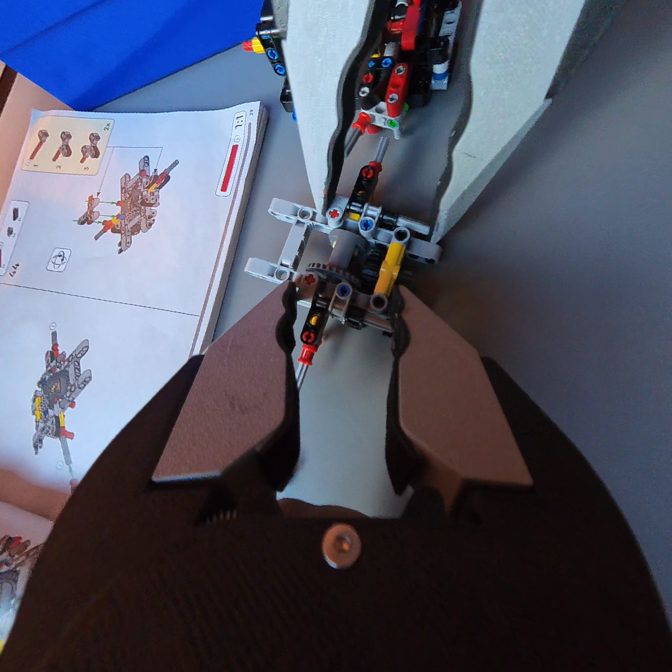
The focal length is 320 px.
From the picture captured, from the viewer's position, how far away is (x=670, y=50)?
141 mm

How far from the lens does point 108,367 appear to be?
19.3 centimetres

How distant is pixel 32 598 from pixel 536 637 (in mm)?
70

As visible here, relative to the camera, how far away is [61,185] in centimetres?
22.7

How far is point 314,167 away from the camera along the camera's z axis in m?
0.13

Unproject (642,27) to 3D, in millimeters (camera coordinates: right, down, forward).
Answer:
(150, -152, 145)

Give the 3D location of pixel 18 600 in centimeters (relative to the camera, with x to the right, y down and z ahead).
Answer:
(-13.2, 10.9, 14.7)

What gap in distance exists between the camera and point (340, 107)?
0.355 ft

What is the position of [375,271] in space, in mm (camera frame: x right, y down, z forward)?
(19, -31, 148)

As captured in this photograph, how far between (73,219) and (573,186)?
298 millimetres

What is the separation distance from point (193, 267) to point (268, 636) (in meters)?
0.18

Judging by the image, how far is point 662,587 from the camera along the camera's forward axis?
119 millimetres

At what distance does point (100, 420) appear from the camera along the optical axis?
188 mm

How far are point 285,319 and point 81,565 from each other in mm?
72

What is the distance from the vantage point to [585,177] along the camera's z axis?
0.14 m

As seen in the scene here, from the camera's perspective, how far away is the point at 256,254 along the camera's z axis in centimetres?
18.5

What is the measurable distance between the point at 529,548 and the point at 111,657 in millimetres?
60

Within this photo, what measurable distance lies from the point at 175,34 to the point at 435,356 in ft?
0.85
